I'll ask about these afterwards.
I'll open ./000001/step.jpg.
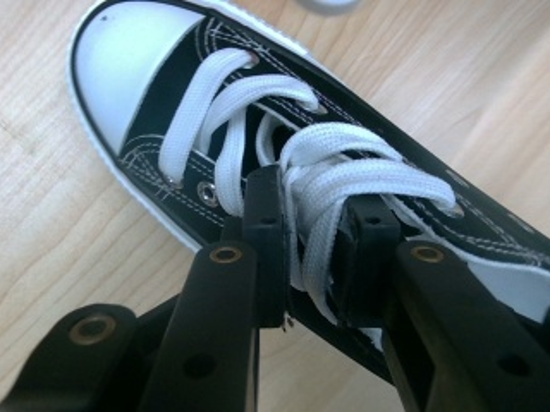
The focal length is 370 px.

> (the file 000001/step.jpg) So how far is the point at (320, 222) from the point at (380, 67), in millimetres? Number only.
128
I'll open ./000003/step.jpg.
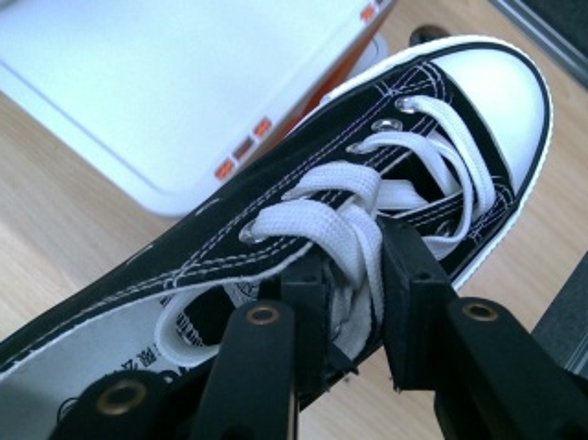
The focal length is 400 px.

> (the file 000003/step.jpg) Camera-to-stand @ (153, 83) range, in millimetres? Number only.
186
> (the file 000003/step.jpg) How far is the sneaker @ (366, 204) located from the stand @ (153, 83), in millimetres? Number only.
128
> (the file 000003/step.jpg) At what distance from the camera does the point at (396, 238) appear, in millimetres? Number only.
93
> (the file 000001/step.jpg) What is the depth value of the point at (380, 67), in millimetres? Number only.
191
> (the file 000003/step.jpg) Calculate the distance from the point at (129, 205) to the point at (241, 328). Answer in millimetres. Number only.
308
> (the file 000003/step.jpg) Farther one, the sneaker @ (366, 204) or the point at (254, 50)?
point at (254, 50)
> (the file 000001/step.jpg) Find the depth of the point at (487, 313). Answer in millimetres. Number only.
60
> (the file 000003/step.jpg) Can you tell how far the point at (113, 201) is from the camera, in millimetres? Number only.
346
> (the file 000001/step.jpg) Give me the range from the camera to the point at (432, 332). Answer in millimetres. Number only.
60
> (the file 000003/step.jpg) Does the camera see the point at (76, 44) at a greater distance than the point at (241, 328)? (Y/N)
Y.
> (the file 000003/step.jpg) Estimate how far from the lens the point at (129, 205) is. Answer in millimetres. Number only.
346
